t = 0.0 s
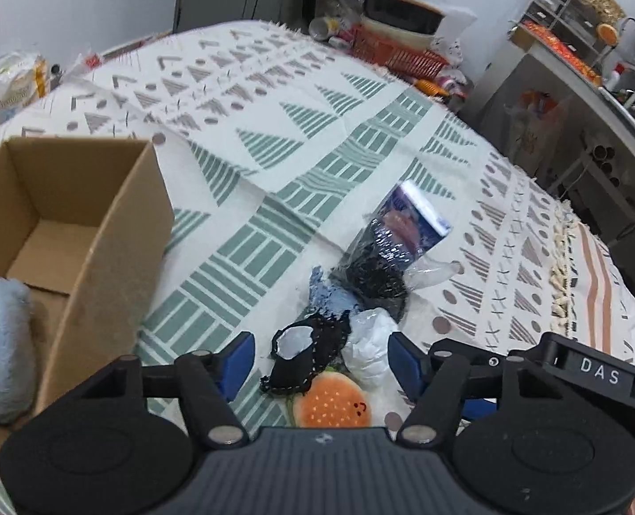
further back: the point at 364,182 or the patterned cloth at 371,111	patterned cloth at 371,111
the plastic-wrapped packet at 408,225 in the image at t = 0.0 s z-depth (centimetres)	23.3
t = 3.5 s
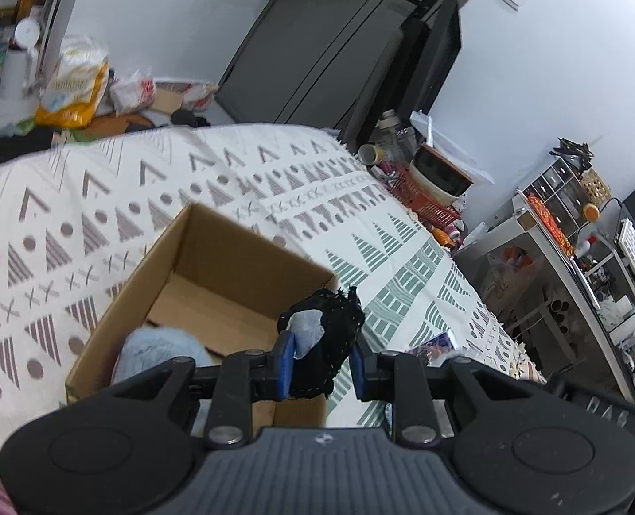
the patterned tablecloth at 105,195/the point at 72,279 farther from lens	patterned tablecloth at 105,195
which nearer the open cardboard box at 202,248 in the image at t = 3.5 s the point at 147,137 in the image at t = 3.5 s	open cardboard box at 202,248 in the image at t = 3.5 s
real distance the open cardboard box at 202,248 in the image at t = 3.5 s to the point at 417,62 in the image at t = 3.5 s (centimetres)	74.2
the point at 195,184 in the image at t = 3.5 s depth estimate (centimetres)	40.2
